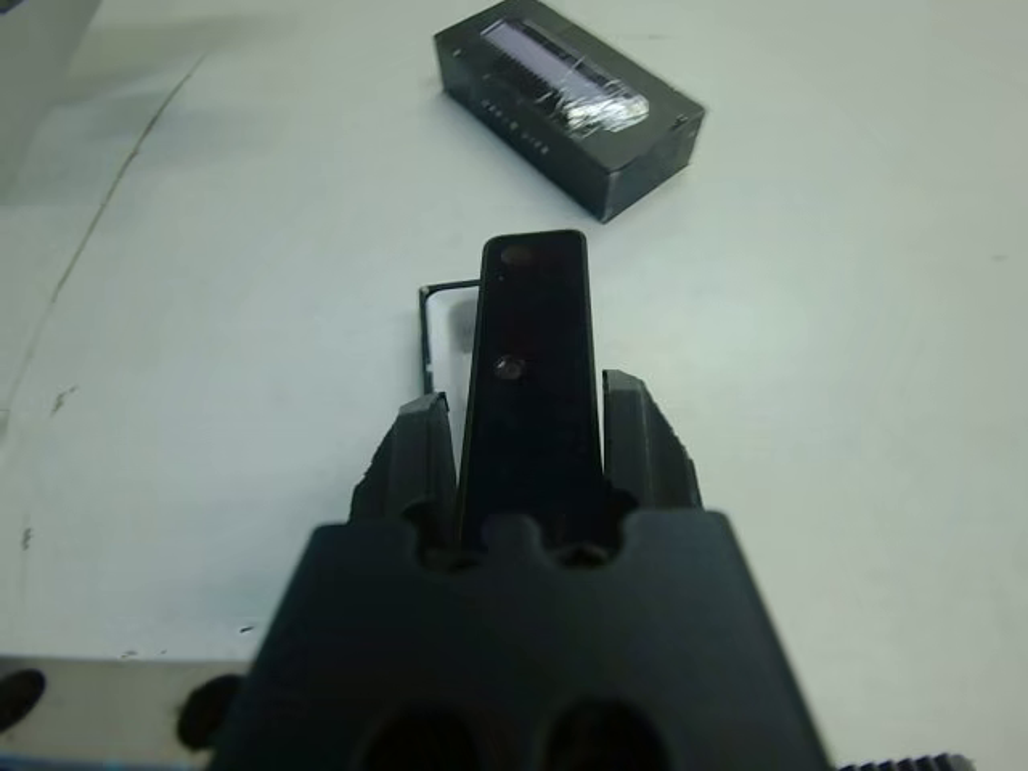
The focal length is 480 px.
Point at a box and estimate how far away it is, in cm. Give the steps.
Position in the image: (590, 119)
Endpoints: (519, 151), (606, 46)
Apparent size = √((606 − 519)² + (151 − 46)²) = 136 px
Real size ≈ 5.6 cm
Depth = focal length × real size ÷ apparent size = 480 × 5.6 ÷ 136 = 19.8 cm
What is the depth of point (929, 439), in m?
0.159
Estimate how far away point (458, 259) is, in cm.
19.1
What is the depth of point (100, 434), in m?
0.163
